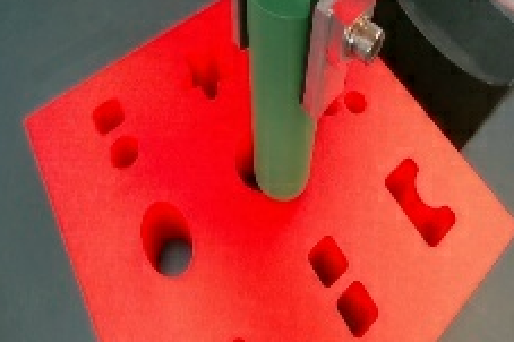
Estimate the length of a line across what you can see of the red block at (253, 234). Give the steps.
Physical size ≈ 22.8 cm
Edge pixels: (96, 332), (434, 124)
Size in the image = √((434 − 96)² + (332 − 124)²) = 397 px
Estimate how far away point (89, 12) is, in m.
0.334
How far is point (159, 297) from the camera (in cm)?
18.9
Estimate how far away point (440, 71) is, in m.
0.268
